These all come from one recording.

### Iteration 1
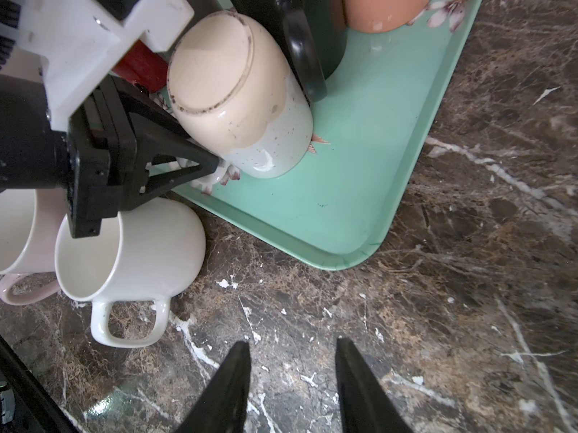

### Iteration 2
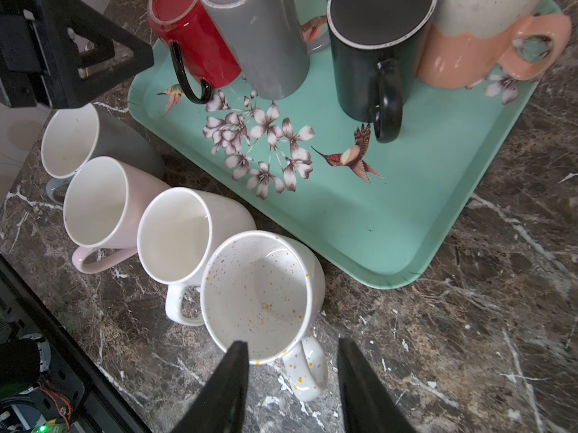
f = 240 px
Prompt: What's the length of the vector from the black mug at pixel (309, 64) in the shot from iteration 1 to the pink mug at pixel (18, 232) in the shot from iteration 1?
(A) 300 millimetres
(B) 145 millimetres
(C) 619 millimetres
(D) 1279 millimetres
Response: (A)

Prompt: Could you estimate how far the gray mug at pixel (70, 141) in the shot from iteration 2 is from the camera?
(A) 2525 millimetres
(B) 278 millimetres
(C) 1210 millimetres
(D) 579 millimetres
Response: (B)

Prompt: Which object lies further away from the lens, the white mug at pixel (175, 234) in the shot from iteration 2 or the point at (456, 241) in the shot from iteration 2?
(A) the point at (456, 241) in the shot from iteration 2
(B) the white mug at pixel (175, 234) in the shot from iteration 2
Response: (B)

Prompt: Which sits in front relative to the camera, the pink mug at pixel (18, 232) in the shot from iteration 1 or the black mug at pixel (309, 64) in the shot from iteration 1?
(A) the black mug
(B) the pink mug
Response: (A)

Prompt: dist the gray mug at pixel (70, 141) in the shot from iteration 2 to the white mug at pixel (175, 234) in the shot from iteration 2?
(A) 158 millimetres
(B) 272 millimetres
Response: (A)

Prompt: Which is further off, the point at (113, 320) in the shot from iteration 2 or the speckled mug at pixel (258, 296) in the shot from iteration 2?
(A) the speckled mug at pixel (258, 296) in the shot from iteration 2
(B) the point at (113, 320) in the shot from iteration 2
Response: (B)

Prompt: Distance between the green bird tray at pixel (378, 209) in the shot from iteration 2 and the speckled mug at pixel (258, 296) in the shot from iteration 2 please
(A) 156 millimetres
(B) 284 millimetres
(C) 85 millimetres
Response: (A)

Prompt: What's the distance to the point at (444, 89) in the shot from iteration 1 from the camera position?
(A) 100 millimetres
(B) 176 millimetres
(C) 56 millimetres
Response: (B)

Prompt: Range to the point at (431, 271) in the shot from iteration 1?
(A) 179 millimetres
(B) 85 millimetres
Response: (A)

